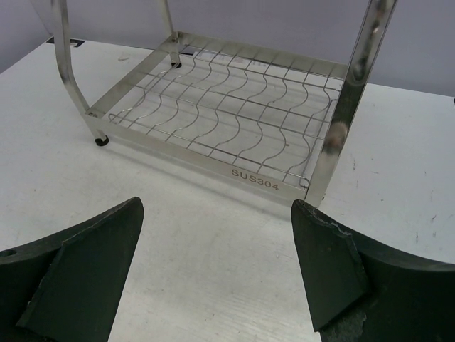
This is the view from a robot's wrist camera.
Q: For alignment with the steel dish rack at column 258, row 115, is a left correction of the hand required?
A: nope
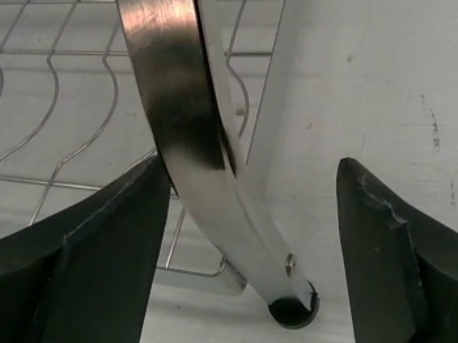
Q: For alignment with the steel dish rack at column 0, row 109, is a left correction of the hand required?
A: yep
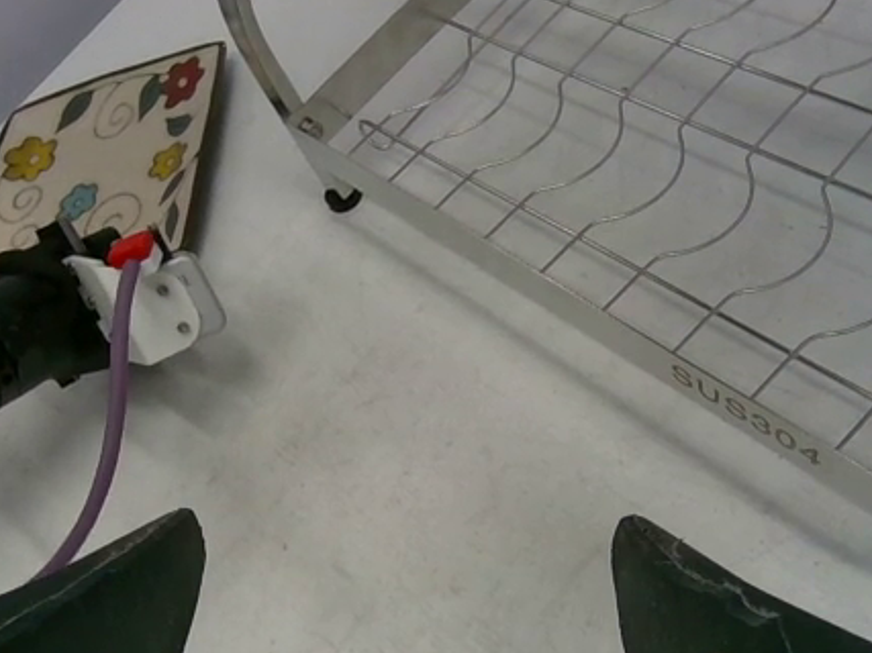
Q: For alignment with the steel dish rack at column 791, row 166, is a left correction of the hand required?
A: nope
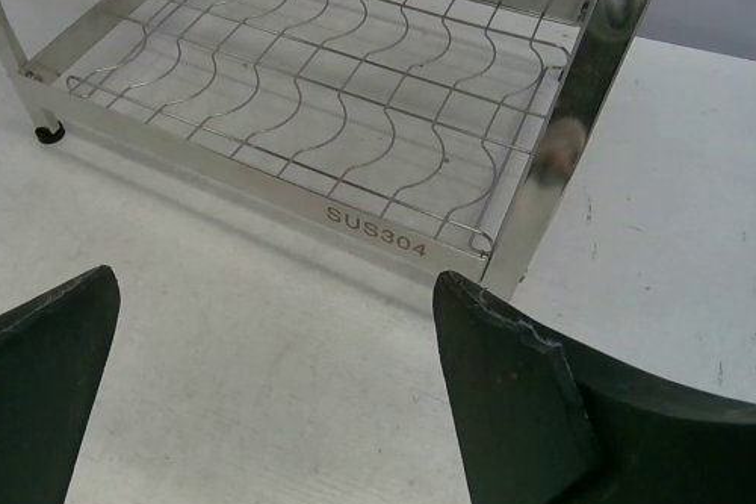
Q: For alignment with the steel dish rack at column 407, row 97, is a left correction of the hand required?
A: nope
